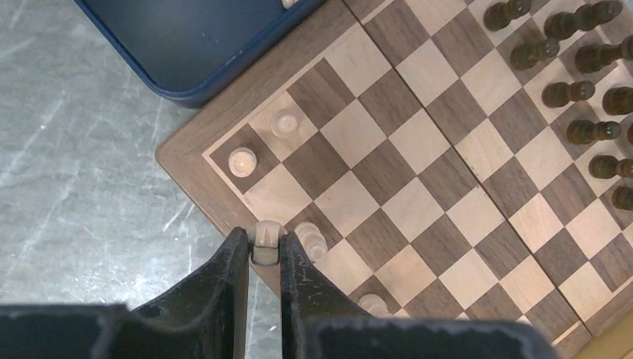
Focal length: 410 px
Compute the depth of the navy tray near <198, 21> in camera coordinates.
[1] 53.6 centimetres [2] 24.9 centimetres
[2]
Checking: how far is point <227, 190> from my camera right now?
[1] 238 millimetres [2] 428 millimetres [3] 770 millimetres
[1]
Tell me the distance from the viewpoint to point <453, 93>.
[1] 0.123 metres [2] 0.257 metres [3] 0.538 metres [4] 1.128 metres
[2]
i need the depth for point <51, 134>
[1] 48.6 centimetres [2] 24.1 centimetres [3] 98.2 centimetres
[2]
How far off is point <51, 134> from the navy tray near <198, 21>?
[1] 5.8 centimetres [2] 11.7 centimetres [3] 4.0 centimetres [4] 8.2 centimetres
[2]
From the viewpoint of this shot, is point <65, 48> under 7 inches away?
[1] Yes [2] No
[2]
